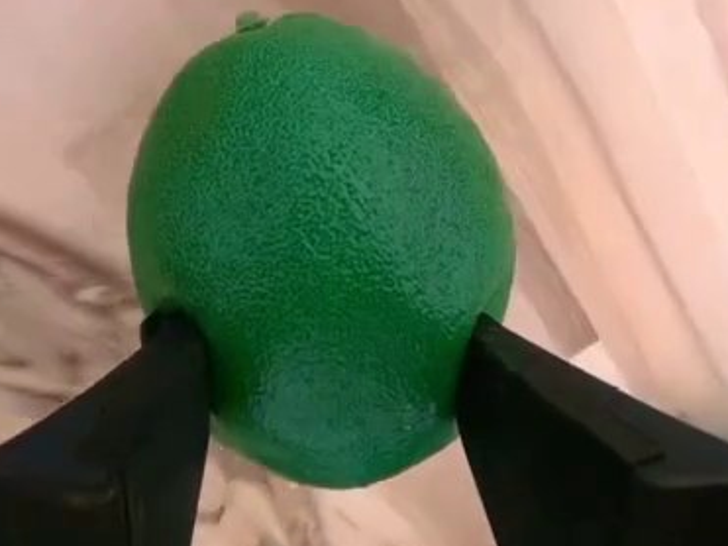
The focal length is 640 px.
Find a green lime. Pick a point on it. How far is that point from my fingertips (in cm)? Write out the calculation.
Where the fingertips would meet: pixel (340, 336), depth ≈ 10.9 cm
Green lime: pixel (322, 242), depth ≈ 8.0 cm
Ahead = object depth - fingertip depth = 8.0 - 10.9 = -2.9 cm
Right of the fingertips ≈ -0.5 cm
Down from the fingertips ≈ -1.7 cm
Total distance = sqrt(ahead^2 + right^2 + down^2) = sqrt((-2.9)^2 + (-0.5)^2 + (-1.7)^2) = 3.4 cm
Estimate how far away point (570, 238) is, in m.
0.187
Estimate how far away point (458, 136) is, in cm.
8.5
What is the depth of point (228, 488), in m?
0.198
